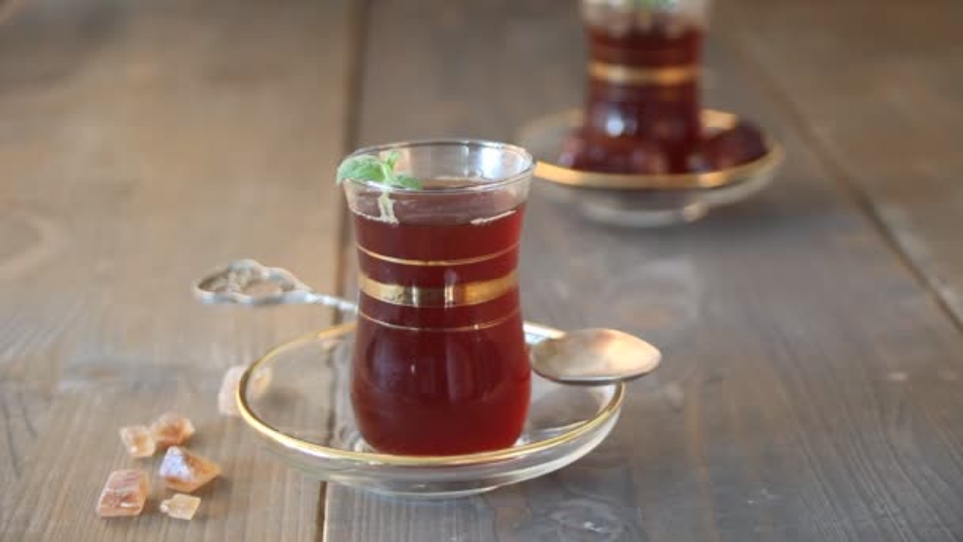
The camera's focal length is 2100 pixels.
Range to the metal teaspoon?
24.1 inches.
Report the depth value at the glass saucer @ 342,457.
21.8 inches.
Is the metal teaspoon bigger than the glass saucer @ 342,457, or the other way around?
The metal teaspoon.
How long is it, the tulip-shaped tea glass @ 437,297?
3.4 inches.
